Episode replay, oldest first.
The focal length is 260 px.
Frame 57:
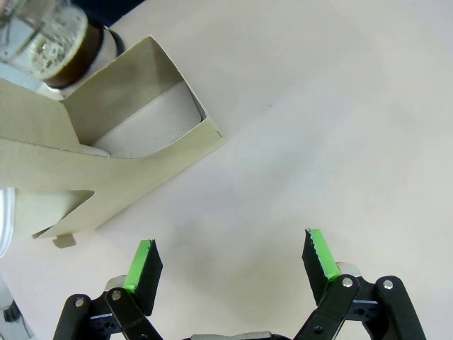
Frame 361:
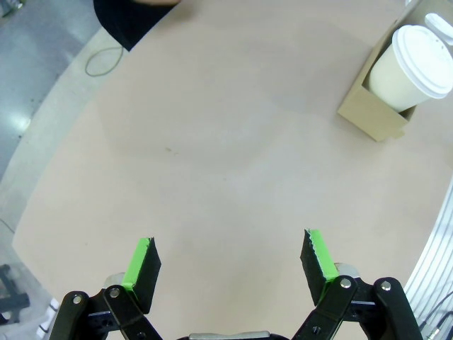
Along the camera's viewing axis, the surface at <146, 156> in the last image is 0.367 m out.
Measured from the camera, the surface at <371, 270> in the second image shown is 0.324 m away.
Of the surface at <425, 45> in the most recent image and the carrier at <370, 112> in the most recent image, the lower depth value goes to the surface at <425, 45> in the most recent image.
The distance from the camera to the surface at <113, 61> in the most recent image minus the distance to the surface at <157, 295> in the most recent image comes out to 1.109 m.
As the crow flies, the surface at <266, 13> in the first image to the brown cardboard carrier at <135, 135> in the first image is 0.203 m.
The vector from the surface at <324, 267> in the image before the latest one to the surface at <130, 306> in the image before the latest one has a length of 0.080 m.
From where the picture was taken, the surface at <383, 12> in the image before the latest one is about 0.232 m away.
